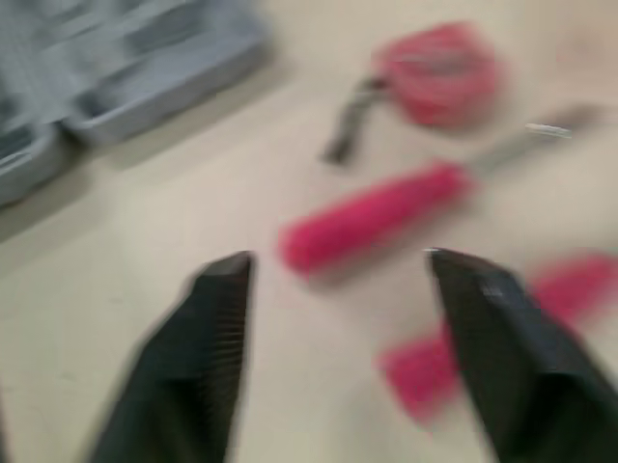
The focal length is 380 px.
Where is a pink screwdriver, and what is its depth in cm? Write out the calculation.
Pixel: (377, 217)
Endpoints: (431, 166), (448, 205)
Apparent size = sqrt((448 - 431)^2 + (205 - 166)^2) = 43 px
Physical size: about 1.9 cm
Depth = focal length * physical size / apparent size = 380 * 1.9 / 43 = 16.8 cm
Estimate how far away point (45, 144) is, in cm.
18.2
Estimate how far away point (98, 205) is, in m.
0.19
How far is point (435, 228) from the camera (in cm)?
16.3
